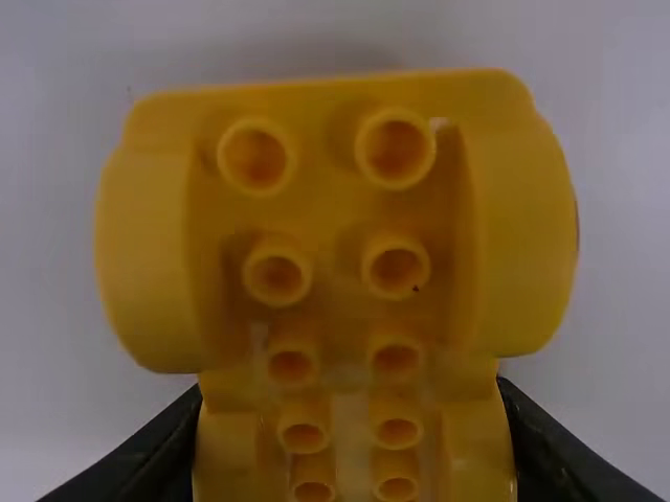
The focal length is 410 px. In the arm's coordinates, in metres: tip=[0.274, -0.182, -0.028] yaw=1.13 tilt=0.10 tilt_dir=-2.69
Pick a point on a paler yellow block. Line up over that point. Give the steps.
Paler yellow block: at (336, 248)
Spot straight below the gripper: (346, 403)
Error right in the image ≈ 0.001 m
Error up in the image ≈ 0.046 m
Image right, in the arm's axes = (cos(yaw), sin(yaw)) = (cos(1.13), sin(1.13)) = (0.427, 0.904)
Image up, in the arm's axes = (-sin(yaw), cos(yaw)) = (-0.904, 0.427)
Move = error right × image right + error up × image up = 0.001 × (0.427, 0.904) + 0.046 × (-0.904, 0.427) = (-0.041, 0.021) m
Goal = tip + move = (0.274, -0.182) + (-0.041, 0.021) = (0.233, -0.161) m
Distance to move = √((-0.041)² + 0.021²) = 0.046 m
Lined up to begin with (within 0.02 m)? 0.046 ≥ 0.02, so no
